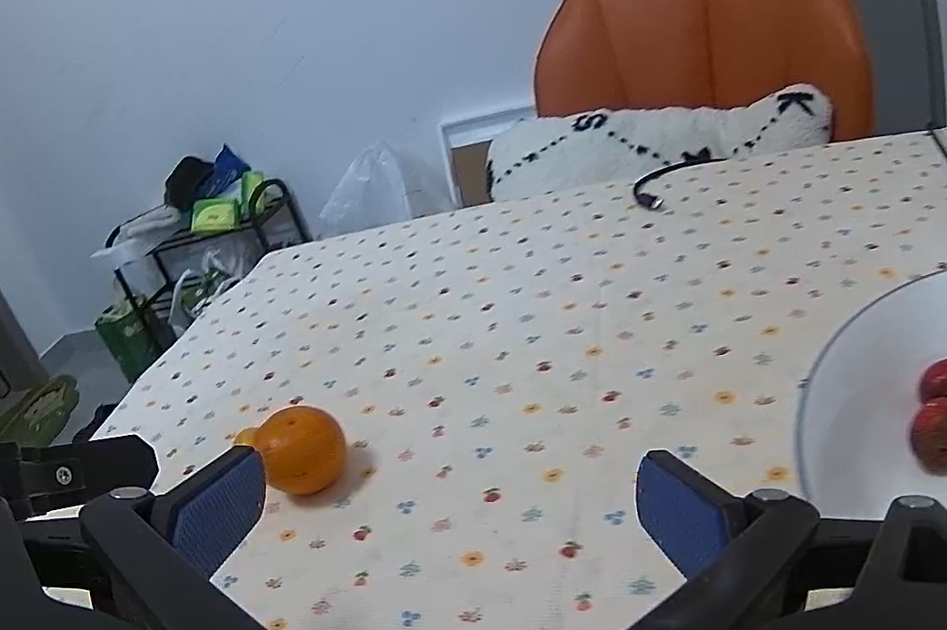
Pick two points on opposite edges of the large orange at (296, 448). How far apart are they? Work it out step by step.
Physical size ≈ 4.1 cm
Opposite edges: (275, 412), (320, 490)
Size in pixels = √((320 − 275)² + (490 − 412)²) = 90 px
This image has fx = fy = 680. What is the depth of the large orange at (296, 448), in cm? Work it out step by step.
Distance = focal length × physical size ÷ size in pixels = 680 × 4.1 ÷ 90 = 31.0 cm
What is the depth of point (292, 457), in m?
0.29
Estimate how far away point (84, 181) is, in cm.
216.7
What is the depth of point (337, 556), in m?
0.26
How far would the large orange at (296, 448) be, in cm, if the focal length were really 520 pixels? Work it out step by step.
Distance = focal length × physical size ÷ size in pixels = 520 × 4.1 ÷ 90 = 23.7 cm
